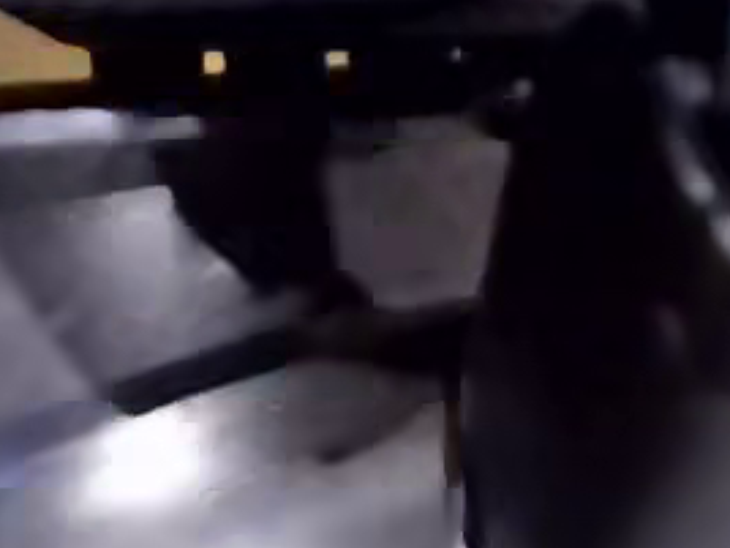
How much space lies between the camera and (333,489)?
0.269 feet

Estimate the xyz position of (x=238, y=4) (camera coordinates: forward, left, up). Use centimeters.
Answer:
(5.4, 0.9, 1.8)

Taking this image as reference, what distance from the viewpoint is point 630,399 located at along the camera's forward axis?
0.175ft

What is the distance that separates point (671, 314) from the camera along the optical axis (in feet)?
0.161

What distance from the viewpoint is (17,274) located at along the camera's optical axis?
68mm

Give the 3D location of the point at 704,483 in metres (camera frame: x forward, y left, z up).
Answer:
(0.053, -0.021, -0.013)

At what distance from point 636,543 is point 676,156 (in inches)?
1.10

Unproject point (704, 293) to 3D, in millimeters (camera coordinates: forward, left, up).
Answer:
(47, -19, -1)

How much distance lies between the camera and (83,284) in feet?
0.233

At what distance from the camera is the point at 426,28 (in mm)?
59

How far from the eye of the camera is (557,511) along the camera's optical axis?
63 millimetres

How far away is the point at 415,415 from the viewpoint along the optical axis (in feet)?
0.275

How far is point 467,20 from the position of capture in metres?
0.055
